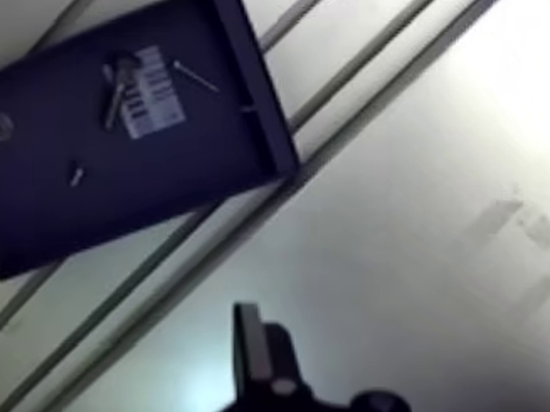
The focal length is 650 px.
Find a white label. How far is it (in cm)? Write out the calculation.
Position in the image: (152, 103)
Edge pixels: (122, 100), (171, 82)
Apparent size = √((171 - 122)² + (100 - 82)²) = 52 px
Real size ≈ 3.2 cm
Distance = focal length · real size / apparent size = 650 · 3.2 / 52 = 40.0 cm
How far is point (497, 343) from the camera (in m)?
0.45
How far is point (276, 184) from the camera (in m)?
0.42
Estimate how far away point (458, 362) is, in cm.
46.0
